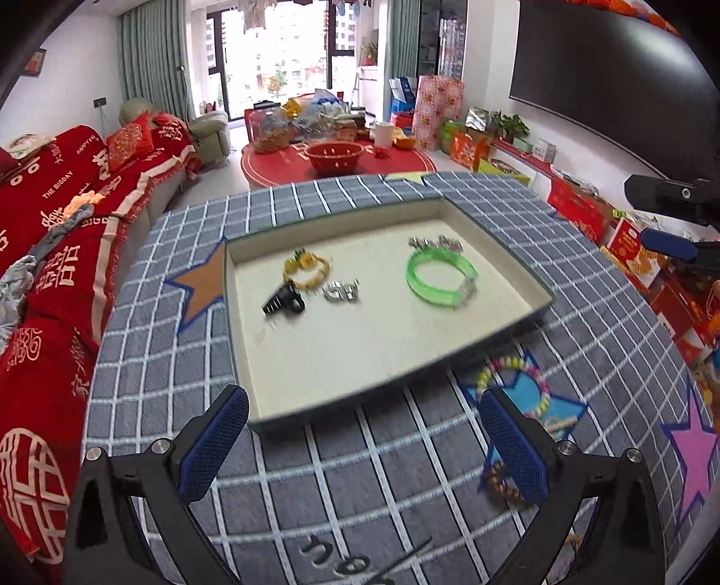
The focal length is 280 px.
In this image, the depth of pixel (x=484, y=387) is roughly 19.8 cm.
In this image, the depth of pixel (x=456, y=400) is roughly 19.7 cm.
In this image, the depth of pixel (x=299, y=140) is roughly 104.9 cm.
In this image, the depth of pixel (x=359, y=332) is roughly 23.5 cm.
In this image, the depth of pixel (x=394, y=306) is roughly 25.4 cm.
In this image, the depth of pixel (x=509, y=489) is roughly 14.2 cm.
